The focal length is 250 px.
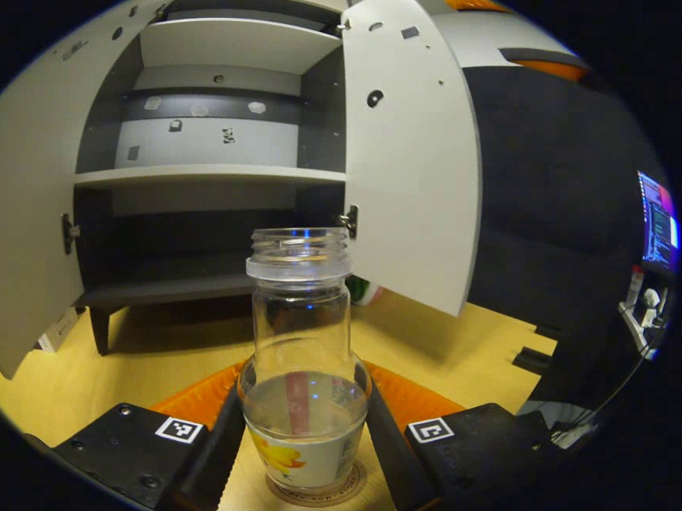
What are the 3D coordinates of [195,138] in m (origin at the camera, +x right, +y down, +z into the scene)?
(-0.345, -0.337, 0.474)

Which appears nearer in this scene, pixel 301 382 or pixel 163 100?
pixel 301 382

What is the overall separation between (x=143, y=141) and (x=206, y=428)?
0.668 meters

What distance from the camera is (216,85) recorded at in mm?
456

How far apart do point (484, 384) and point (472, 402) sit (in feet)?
0.194

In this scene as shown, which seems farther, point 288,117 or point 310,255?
point 288,117

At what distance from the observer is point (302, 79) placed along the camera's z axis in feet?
1.861

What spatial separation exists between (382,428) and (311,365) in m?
0.047

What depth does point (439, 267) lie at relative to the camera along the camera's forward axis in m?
0.302

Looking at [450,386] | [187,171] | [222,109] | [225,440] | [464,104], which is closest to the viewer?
[225,440]

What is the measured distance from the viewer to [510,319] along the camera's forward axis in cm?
58.6

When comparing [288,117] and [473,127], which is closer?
[473,127]

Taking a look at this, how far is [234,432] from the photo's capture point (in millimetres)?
79

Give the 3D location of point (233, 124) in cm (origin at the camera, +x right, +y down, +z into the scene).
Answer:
(-26.2, -38.9, 51.7)

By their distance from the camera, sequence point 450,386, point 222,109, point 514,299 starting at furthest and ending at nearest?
1. point 514,299
2. point 222,109
3. point 450,386

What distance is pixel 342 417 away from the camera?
0.295 ft

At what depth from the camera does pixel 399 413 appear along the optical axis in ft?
0.291

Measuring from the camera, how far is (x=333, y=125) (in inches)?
18.08

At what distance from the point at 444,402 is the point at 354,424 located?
0.145 feet

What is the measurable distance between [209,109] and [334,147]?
36.1 centimetres

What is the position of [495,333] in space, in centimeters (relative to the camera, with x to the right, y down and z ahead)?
(40.1, 21.7, 51.7)

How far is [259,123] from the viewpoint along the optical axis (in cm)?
55.3
